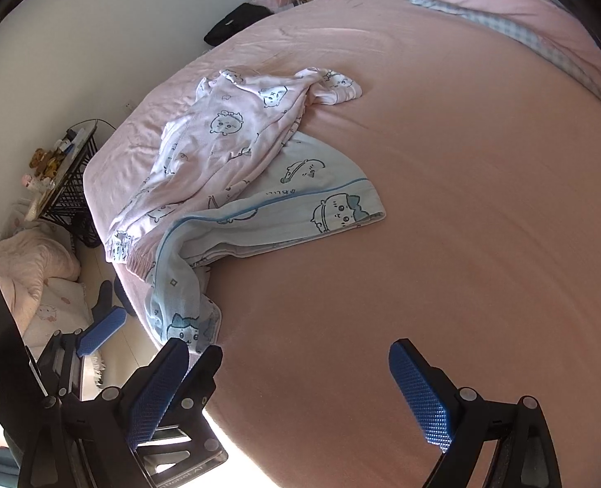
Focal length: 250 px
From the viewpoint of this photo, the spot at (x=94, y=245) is 1.26 m away.
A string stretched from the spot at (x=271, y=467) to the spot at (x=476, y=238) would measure 0.23 m.
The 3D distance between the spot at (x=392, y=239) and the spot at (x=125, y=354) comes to 1.15 m.
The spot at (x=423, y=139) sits 0.22 m from the camera.
